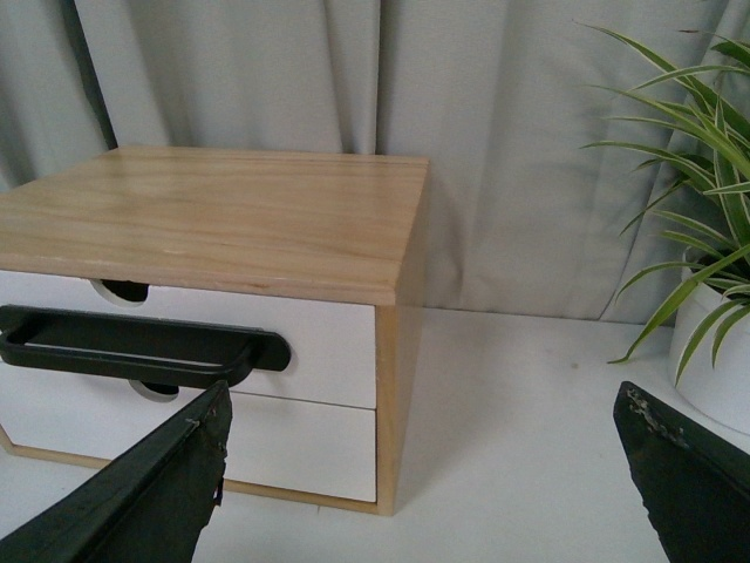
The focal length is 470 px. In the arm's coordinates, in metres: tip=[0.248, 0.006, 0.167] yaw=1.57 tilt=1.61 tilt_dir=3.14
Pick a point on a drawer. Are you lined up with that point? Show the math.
Drawer: at (329, 337)
Spot straight below the gripper: below the picture
Gap right in the picture: about -0.036 m
Gap up in the picture: about 0.151 m
Picture right, in the arm's axes = (cos(yaw), sin(yaw)) = (cos(1.57), sin(1.57)) = (0.001, 1.000)
Picture up, in the arm's axes = (-sin(yaw), cos(yaw)) = (-1.000, 0.001)
Move = gap right * picture right + gap up * picture up = -0.036 * (0.001, 1.000) + 0.151 * (-1.000, 0.001) = (-0.151, -0.036) m
Goal = tip + move = (0.248, 0.006) + (-0.151, -0.036) = (0.097, -0.030) m
Length of the move = sqrt((-0.151)^2 + (-0.036)^2) = 0.155 m
Lined up (within 0.02 m)? 0.155 >= 0.02, so no
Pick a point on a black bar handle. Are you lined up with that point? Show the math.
Black bar handle: at (149, 351)
Spot straight below the gripper: below the picture
Gap right in the picture: about -0.146 m
Gap up in the picture: about 0.152 m
Picture right, in the arm's axes = (cos(yaw), sin(yaw)) = (cos(1.57), sin(1.57)) = (0.001, 1.000)
Picture up, in the arm's axes = (-sin(yaw), cos(yaw)) = (-1.000, 0.001)
Move = gap right * picture right + gap up * picture up = -0.146 * (0.001, 1.000) + 0.152 * (-1.000, 0.001) = (-0.152, -0.146) m
Goal = tip + move = (0.248, 0.006) + (-0.152, -0.146) = (0.096, -0.140) m
Length of the move = sqrt((-0.152)^2 + (-0.146)^2) = 0.211 m
Lined up (within 0.02 m)? 0.211 >= 0.02, so no
